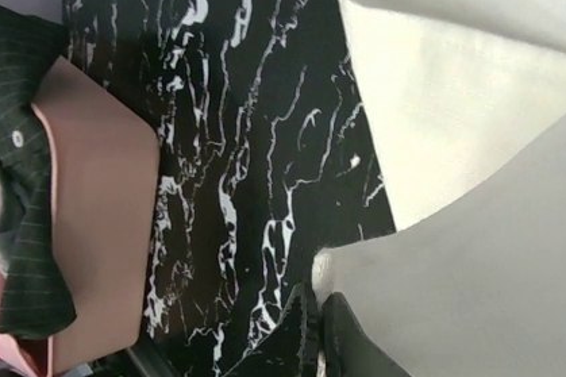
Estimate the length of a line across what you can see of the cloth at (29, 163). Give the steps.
Real span ≈ 23.9 cm
Opposite edges: (13, 13), (49, 335)
Span in the image = √((49 − 13)² + (335 − 13)²) = 324 px
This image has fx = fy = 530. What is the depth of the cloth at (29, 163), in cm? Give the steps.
Depth = focal length × real span / span in the image = 530 × 23.9 / 324 = 39.1 cm
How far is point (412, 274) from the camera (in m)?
0.199
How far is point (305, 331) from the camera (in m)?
0.110
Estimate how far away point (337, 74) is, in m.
0.271
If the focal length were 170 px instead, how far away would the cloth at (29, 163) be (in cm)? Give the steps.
Depth = focal length × real span / span in the image = 170 × 23.9 / 324 = 12.5 cm
